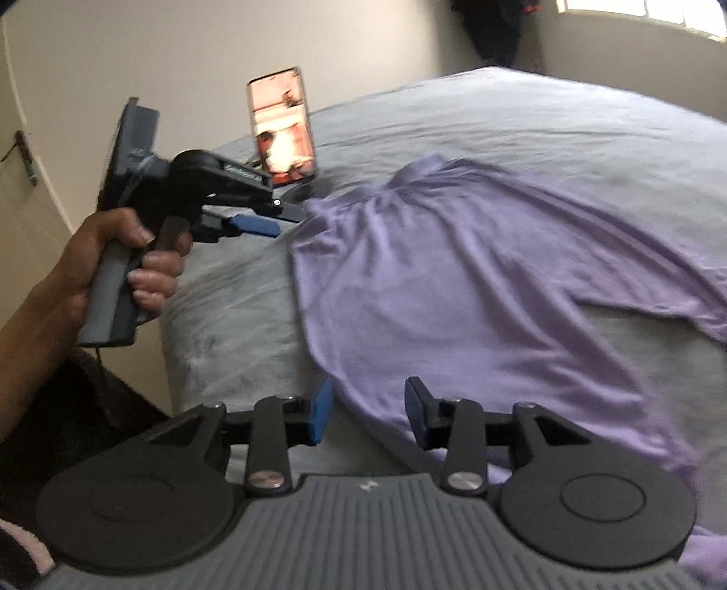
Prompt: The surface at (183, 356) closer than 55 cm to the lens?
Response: Yes

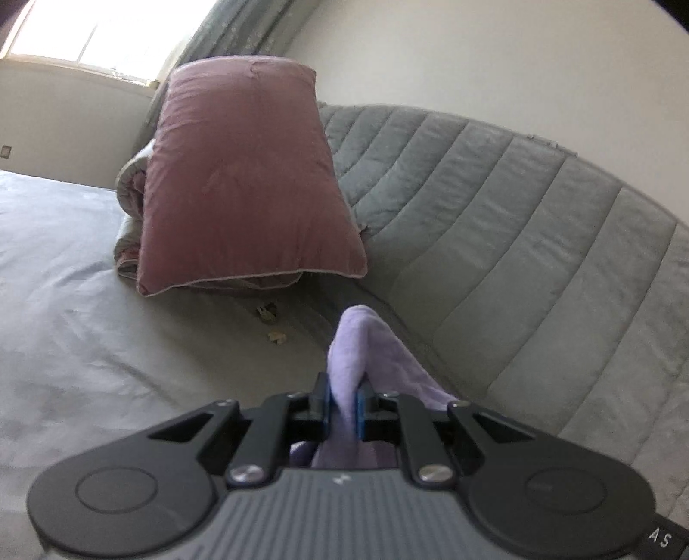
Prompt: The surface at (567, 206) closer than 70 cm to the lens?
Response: Yes

